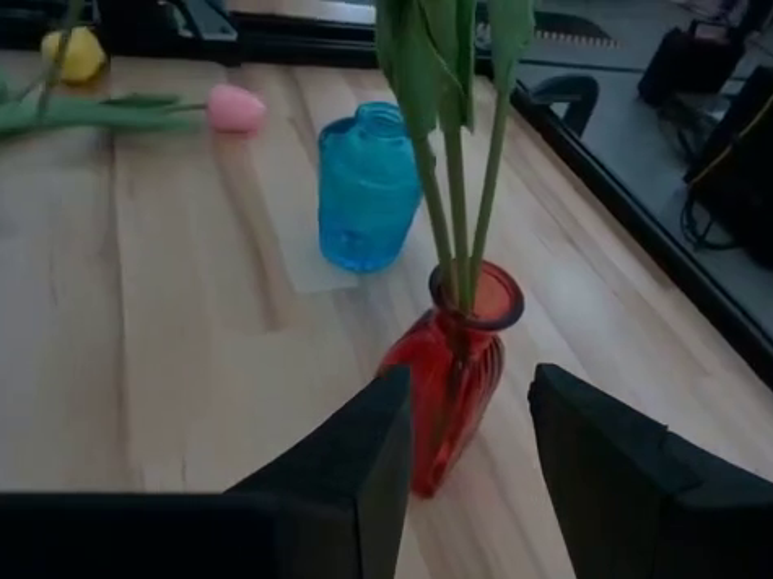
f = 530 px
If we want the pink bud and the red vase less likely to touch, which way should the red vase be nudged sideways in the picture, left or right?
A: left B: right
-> B
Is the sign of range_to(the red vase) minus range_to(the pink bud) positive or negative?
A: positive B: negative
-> B
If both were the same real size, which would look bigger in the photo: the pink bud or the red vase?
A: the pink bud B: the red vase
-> B
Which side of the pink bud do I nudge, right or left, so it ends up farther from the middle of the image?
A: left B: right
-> B
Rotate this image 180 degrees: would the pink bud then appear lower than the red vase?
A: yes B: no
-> A
